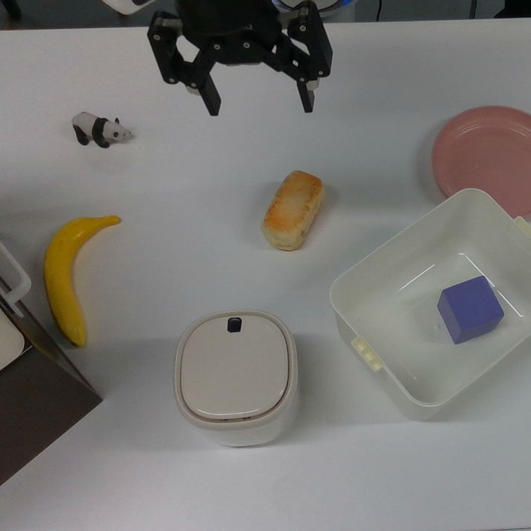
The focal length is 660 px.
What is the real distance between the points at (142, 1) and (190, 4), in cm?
4.9
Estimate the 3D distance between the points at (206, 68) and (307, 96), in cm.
9.2
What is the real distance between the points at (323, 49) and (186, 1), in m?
0.130
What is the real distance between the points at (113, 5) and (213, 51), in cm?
11.7
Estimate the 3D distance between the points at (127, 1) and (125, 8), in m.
0.005
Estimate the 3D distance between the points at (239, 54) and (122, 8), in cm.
13.3
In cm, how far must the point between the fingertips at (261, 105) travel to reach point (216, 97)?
4.4
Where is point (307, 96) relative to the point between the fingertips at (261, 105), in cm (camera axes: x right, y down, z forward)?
4.6, -0.1, -2.6
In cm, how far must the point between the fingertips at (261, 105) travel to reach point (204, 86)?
5.6
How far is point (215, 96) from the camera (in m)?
0.628
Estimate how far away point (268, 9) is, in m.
0.522
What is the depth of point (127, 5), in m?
0.440
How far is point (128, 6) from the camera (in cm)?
44.0
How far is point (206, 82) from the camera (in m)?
0.606
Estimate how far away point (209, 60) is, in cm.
55.9
